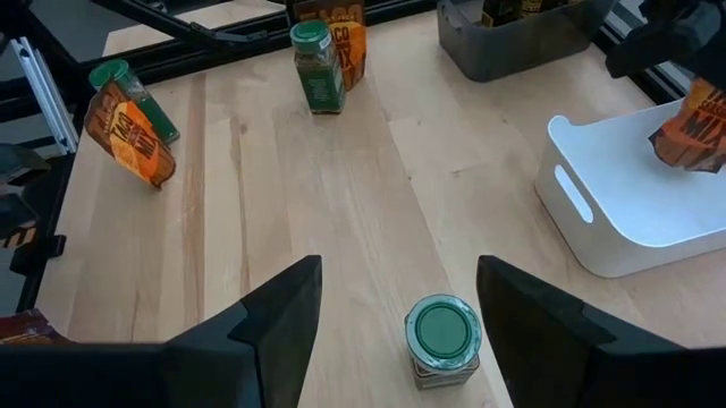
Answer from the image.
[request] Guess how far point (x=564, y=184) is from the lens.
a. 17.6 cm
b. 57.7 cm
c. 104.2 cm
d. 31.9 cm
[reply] d. 31.9 cm
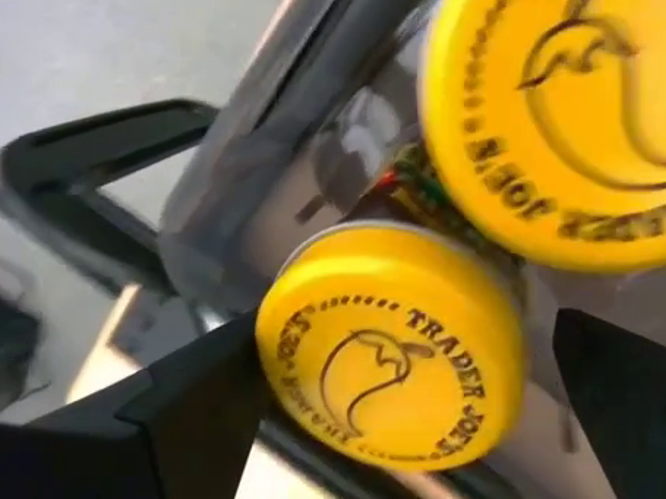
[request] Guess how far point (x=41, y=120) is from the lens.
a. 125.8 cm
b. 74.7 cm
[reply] a. 125.8 cm
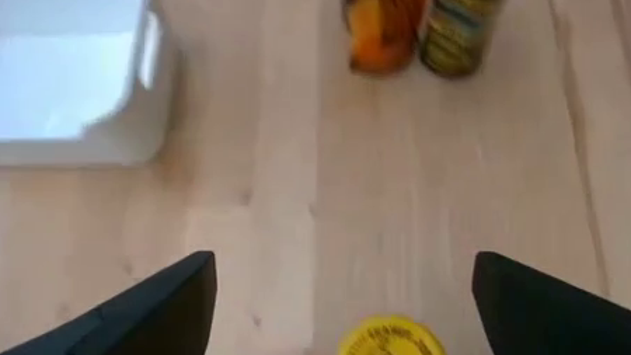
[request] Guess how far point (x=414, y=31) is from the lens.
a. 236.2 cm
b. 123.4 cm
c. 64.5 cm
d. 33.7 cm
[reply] d. 33.7 cm
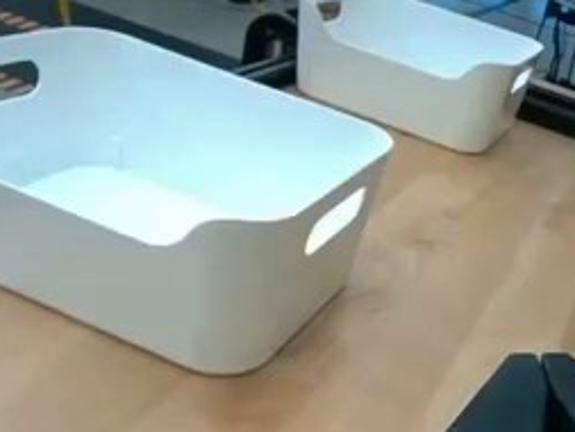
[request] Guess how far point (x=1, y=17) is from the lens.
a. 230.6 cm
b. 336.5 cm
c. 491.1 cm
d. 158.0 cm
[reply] b. 336.5 cm
